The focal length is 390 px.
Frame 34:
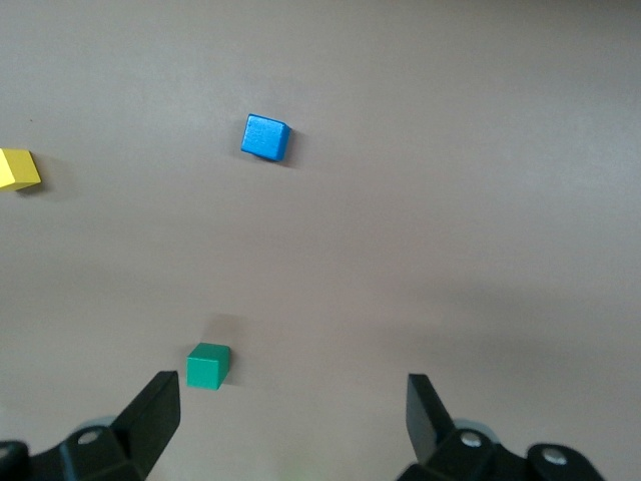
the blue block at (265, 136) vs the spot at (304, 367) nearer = blue block at (265, 136)
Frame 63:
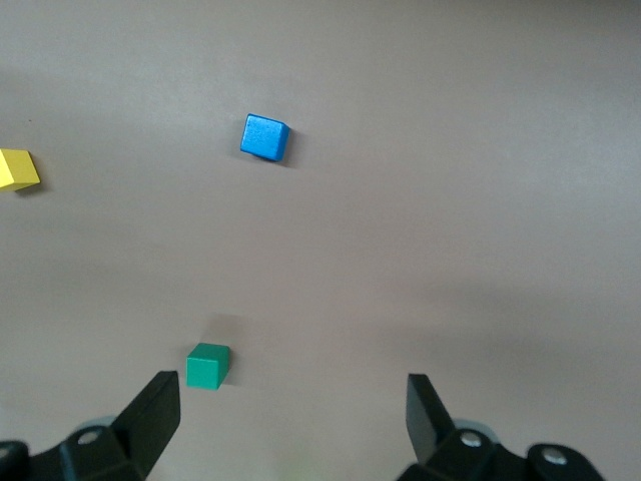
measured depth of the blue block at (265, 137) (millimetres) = 504
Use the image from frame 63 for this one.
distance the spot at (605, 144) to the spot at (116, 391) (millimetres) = 837
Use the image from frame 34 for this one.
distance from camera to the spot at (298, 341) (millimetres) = 608
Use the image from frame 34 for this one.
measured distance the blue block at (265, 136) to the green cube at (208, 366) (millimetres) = 340
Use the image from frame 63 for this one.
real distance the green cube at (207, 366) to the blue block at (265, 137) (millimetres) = 339
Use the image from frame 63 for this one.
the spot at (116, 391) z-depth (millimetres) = 646
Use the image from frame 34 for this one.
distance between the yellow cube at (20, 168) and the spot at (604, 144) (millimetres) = 825
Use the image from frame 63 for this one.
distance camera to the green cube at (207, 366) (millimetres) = 570
